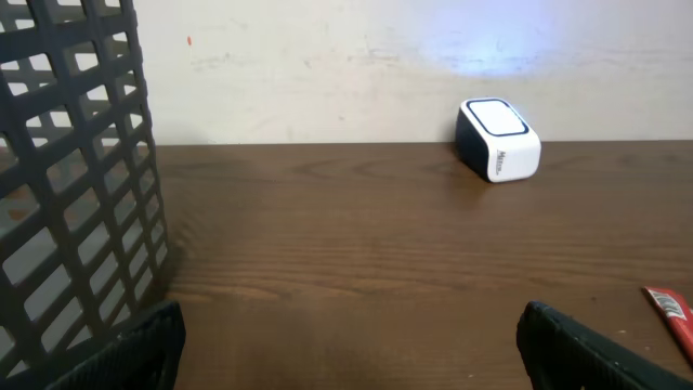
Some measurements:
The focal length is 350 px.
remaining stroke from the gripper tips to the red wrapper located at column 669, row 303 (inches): 6.7
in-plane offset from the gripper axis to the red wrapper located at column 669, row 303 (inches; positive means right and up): [11.4, -6.1]
